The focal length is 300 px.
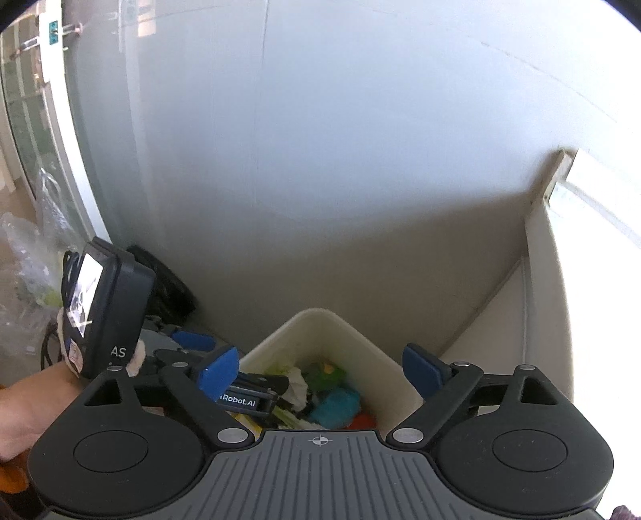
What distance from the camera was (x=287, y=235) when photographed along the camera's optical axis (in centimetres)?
45.1

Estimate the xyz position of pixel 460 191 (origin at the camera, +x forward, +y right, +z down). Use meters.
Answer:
(0.276, 0.142, -0.092)

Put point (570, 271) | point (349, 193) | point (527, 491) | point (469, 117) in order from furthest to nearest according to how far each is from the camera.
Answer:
point (349, 193) → point (469, 117) → point (570, 271) → point (527, 491)

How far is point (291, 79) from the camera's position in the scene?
27.2 cm

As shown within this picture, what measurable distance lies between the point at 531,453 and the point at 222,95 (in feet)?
1.41

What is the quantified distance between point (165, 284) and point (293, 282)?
47.1 centimetres

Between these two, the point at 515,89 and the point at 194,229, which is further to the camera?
the point at 194,229

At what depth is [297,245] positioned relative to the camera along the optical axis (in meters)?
0.46

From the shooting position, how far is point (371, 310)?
1.563ft

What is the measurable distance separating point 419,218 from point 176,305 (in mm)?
737

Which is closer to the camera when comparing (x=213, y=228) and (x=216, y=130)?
(x=216, y=130)

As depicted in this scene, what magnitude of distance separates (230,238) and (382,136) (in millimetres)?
346

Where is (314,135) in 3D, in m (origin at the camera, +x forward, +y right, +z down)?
(0.311, -0.009, -0.166)

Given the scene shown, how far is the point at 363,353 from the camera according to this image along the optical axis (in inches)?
17.11

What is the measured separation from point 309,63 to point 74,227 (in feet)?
2.42

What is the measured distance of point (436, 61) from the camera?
0.20 m

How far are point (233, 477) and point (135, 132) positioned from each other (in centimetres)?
60.9

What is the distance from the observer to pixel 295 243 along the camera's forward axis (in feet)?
1.50

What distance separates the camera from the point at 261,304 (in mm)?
634

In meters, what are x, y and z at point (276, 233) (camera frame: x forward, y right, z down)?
(0.459, -0.071, -0.075)

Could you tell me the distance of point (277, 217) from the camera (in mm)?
433

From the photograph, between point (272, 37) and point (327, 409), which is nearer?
point (272, 37)

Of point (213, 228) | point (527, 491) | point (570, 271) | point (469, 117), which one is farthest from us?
point (213, 228)
